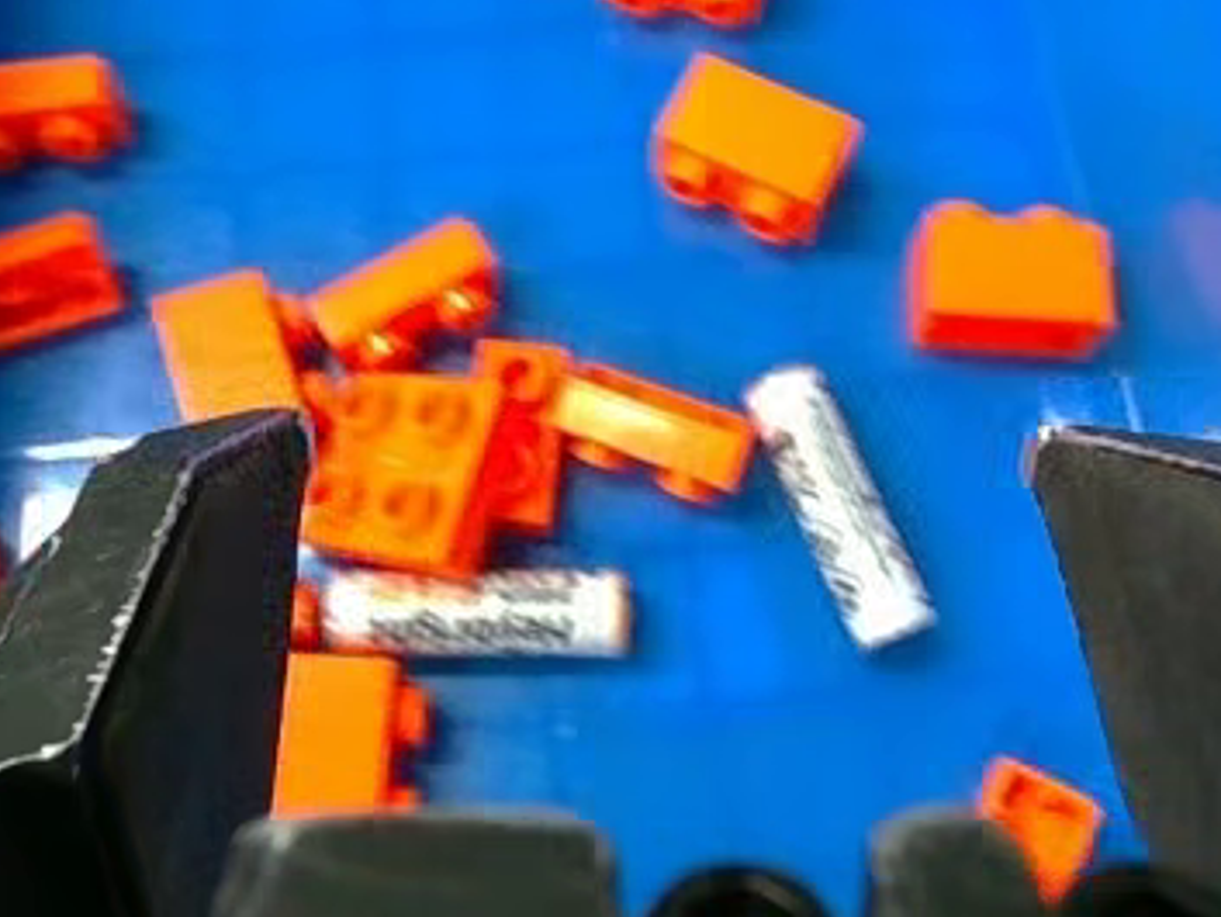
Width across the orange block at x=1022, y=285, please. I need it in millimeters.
24 millimetres
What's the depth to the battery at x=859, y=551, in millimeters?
218 millimetres
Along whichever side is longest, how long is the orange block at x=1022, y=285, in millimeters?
34 millimetres
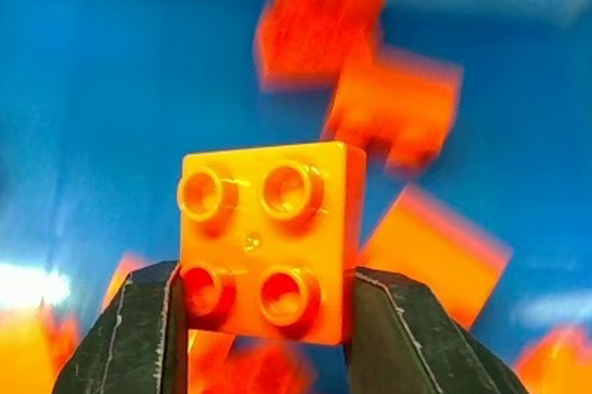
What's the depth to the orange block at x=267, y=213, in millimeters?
99 millimetres
